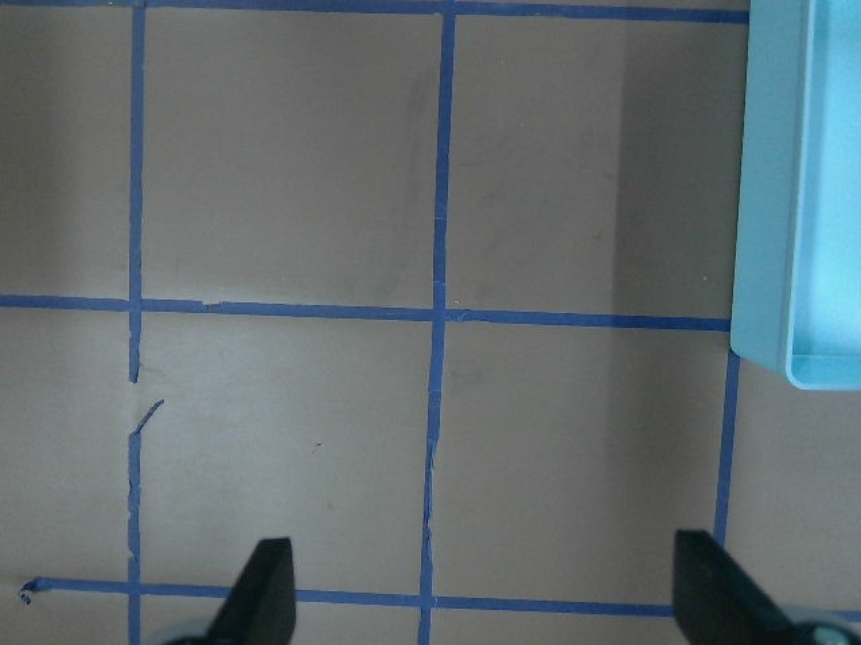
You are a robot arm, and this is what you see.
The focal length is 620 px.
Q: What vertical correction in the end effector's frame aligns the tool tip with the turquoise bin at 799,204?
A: 11.1 centimeters up
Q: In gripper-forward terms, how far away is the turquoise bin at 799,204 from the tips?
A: Approx. 24.8 centimeters
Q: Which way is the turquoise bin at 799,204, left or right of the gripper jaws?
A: Right
